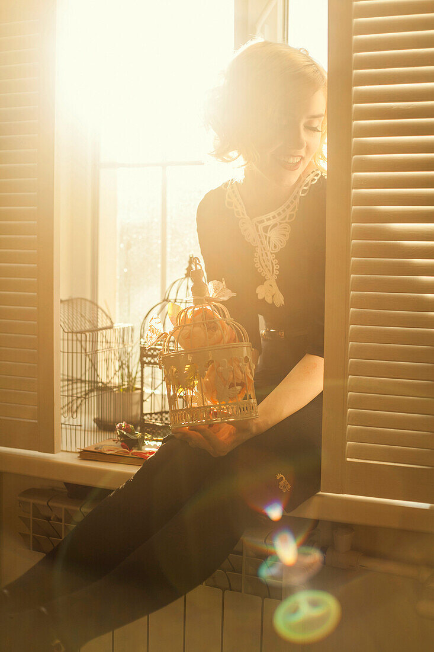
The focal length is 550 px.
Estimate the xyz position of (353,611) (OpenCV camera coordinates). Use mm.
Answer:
(288, 601, 1158)

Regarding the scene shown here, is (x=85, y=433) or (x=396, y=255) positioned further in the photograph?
(x=85, y=433)

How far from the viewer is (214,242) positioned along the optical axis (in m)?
1.37

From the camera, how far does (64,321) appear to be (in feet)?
7.41

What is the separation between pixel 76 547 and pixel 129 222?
5.42ft

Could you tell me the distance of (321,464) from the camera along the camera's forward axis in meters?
1.10

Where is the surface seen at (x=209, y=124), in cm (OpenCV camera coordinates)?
(-2, -50, 138)

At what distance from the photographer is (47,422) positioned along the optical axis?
1311mm

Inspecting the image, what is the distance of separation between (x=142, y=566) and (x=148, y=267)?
156cm

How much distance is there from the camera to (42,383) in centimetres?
131

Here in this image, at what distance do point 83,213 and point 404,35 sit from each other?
169 cm

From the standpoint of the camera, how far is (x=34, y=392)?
132cm

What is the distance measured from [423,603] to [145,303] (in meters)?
1.64

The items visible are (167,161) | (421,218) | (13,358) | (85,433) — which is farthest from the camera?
(167,161)

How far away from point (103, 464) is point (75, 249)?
1.35 meters

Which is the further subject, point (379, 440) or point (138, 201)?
point (138, 201)

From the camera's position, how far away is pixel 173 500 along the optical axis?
3.35ft

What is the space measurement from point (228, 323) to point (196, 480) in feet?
0.99

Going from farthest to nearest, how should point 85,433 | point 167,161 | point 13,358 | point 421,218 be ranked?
point 167,161
point 85,433
point 13,358
point 421,218

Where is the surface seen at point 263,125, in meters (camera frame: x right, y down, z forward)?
(0.10, -0.45, 1.24)

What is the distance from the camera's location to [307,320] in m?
1.26

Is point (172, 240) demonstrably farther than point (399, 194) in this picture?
Yes

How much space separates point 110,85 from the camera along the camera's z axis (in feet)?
7.60
